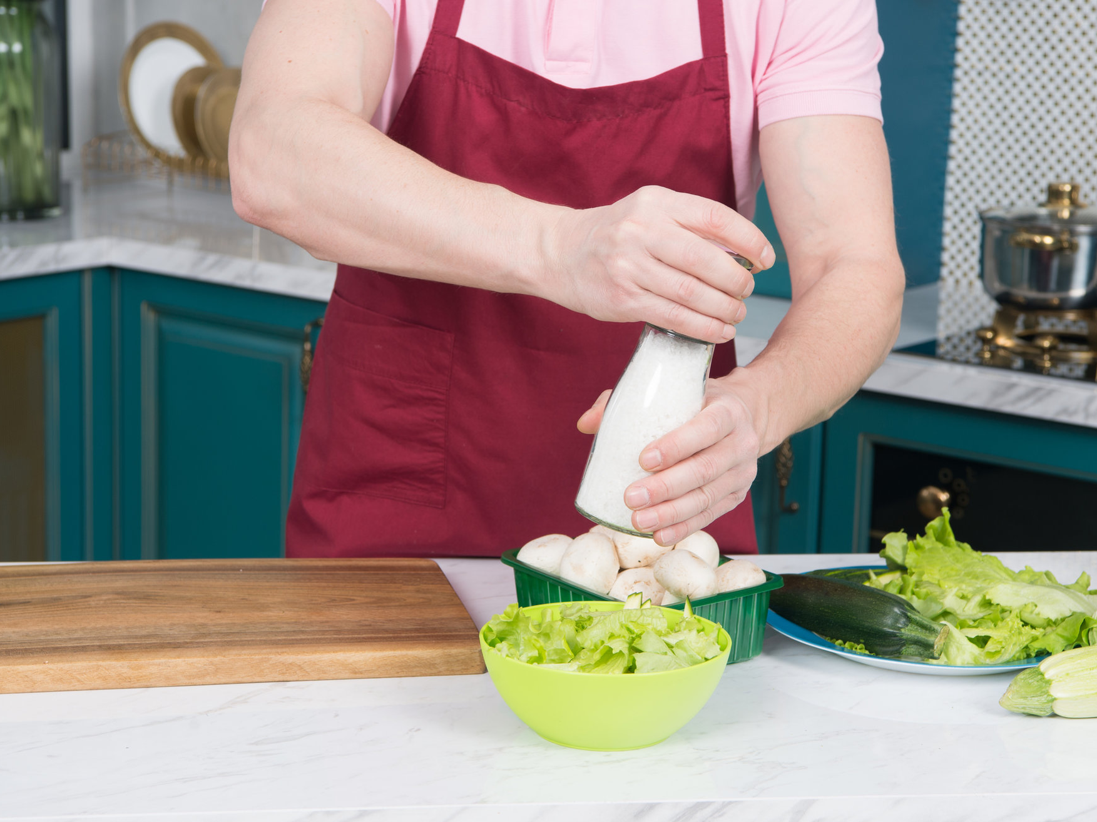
Input: What size is the glass salt shaker along its longest edge, in m?
Output: I'd guess 0.20 m.
Input: Report the point-to-point distance between the glass salt shaker located at <641, 418> and the green plastic bowl located at <604, 695>. (in m)
Output: Estimated: 0.19 m.
Input: what is distance of the glass salt shaker to the camera
(in m)
Output: Maybe 1.36 m.
Input: Along its longest axis, how long is the green plastic punnet, in m?
Output: Looks like 0.19 m.
Input: Depth-wise, which is further back, the stainless steel pot or the blue plate?
Output: The stainless steel pot is further.
Input: Need depth of the green zucchini located at <858, 616> from the camera. (in m)
Output: Estimated at 1.45 m.
